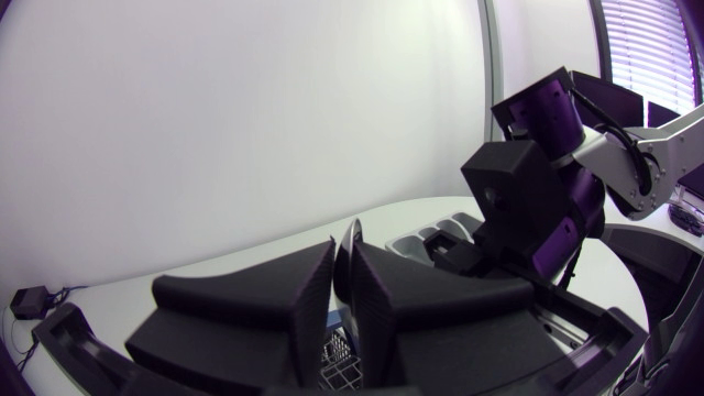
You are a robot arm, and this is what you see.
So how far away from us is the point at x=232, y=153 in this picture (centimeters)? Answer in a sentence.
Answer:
In this image, the depth of the point at x=232, y=153 is roughly 60.6 centimeters.
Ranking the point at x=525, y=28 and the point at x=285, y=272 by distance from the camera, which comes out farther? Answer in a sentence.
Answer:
Comparing how far the point at x=525, y=28 and the point at x=285, y=272 are from the camera, the farther is the point at x=525, y=28.
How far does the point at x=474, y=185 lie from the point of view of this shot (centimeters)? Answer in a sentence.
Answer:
The camera sees the point at x=474, y=185 at a depth of 13.0 centimeters.
